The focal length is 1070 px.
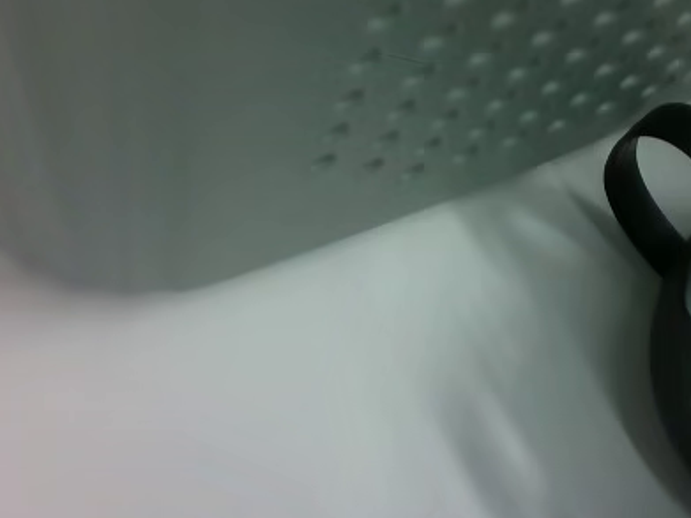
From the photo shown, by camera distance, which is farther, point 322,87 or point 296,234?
point 296,234

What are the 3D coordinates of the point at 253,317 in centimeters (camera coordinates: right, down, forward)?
(-1.7, 1.1, 20.3)

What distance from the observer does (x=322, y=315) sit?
0.673 feet

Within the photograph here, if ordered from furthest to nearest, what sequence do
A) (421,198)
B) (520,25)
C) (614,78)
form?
1. (421,198)
2. (614,78)
3. (520,25)

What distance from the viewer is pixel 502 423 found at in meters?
0.205

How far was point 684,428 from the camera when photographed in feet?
0.627

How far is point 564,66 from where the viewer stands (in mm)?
159

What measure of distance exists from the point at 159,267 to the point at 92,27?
0.273 ft

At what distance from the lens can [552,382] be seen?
0.209 metres

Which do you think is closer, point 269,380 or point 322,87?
point 322,87

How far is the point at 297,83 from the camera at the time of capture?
12.5 cm

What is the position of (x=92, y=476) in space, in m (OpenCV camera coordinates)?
(-0.043, 0.037, 0.189)

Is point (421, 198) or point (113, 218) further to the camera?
point (421, 198)

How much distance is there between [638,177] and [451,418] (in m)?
0.062

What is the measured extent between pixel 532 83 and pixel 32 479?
0.106 metres

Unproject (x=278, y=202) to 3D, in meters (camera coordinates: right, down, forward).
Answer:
(-0.010, -0.009, 0.165)

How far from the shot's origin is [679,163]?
0.231m

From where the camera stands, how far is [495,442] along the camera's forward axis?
203 millimetres

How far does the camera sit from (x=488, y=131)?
17.6 cm

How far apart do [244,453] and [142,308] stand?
0.032 metres

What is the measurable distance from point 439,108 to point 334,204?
0.032m

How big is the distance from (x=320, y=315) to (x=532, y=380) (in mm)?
43

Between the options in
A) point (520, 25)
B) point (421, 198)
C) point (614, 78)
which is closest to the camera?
point (520, 25)
